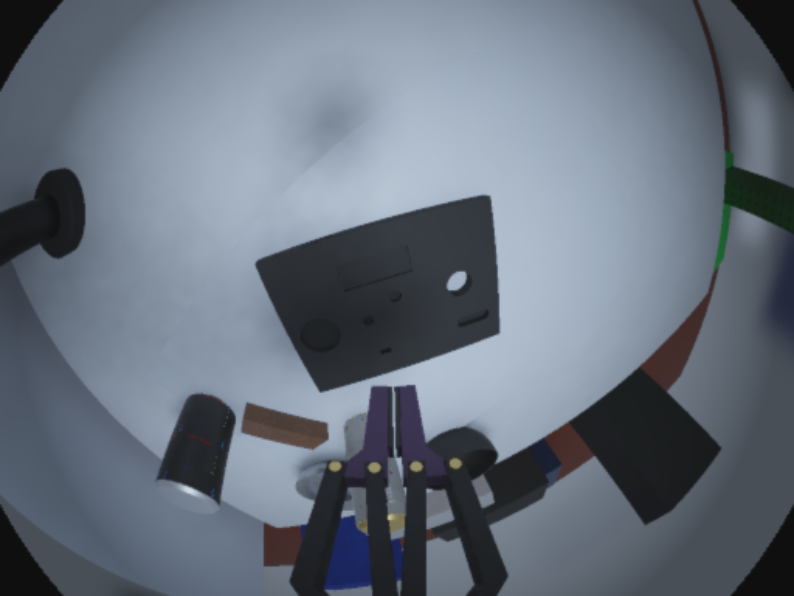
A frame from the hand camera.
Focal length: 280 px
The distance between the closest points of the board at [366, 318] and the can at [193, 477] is 4.4 inches.
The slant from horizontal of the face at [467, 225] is 0 degrees.
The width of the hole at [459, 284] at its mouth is 0.9 inches.
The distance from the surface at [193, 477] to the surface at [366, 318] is 8.6 inches.
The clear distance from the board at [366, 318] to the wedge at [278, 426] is 2.3 inches.
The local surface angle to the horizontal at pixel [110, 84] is 0 degrees.
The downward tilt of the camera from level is 61 degrees.
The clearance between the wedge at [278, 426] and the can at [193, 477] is 0.3 inches.
